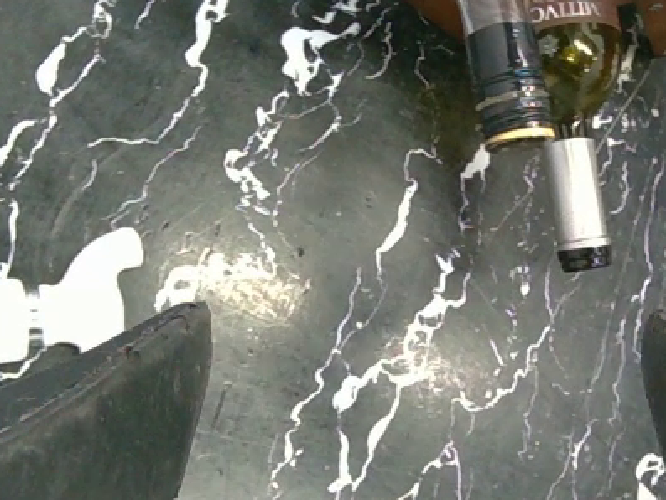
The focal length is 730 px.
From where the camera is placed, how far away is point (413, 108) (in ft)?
1.438

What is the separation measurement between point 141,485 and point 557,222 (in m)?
0.292

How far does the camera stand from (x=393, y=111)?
0.435m

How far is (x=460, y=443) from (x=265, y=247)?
0.161m

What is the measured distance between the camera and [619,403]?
45.8 centimetres

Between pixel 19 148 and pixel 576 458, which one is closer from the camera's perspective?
pixel 19 148

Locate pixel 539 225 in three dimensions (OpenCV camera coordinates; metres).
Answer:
(0.134, -0.016, 0.455)

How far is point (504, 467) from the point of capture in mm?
428

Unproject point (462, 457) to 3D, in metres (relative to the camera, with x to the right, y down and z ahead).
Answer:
(0.077, 0.122, 0.421)

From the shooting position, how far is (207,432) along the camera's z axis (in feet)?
1.253

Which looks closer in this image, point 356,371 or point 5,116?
point 5,116

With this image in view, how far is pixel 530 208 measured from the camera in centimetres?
45.5

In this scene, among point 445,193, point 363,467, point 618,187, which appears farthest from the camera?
point 618,187

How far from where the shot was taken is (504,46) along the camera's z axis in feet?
0.911

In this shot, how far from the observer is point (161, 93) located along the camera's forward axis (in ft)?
1.298

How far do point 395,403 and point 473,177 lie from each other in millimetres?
146

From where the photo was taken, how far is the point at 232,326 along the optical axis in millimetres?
392

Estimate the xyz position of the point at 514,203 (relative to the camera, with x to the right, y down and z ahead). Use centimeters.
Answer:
(11.6, -2.9, 45.2)

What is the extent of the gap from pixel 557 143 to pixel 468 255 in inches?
3.95

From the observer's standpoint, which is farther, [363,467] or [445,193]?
[445,193]

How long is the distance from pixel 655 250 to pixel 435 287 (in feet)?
0.568

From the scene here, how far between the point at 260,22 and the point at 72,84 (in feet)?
0.346

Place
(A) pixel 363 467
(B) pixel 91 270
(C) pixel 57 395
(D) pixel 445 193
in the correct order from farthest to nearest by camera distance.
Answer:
(D) pixel 445 193 > (A) pixel 363 467 > (B) pixel 91 270 > (C) pixel 57 395
